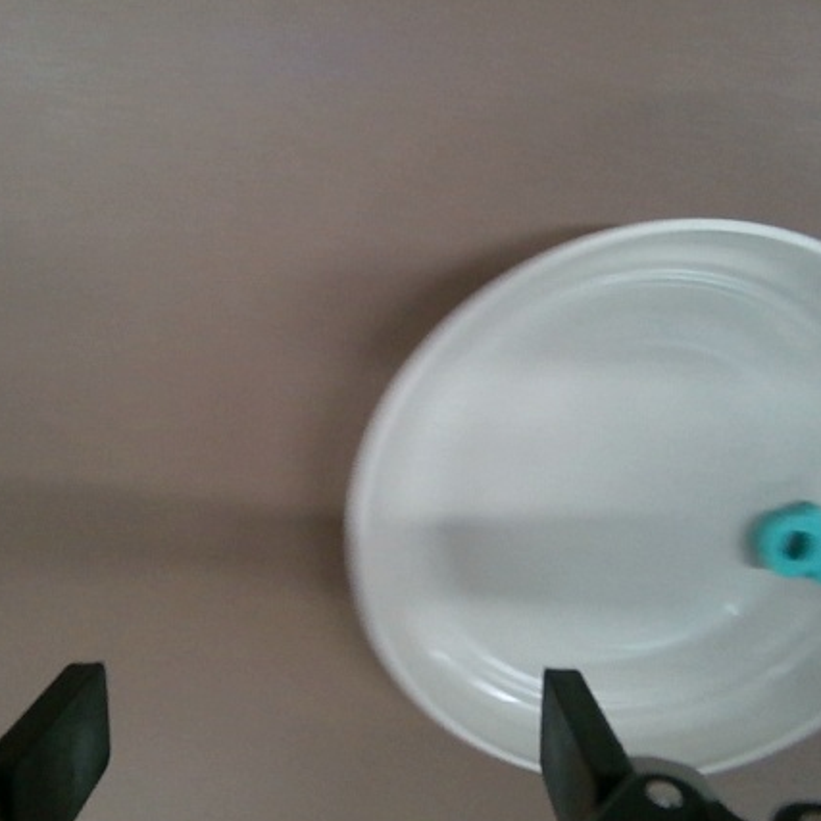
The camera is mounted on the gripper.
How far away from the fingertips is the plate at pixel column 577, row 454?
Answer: 5.0 in
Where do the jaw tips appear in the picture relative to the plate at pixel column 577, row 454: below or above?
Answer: below
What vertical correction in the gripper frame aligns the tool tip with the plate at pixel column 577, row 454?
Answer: 1.4 in up
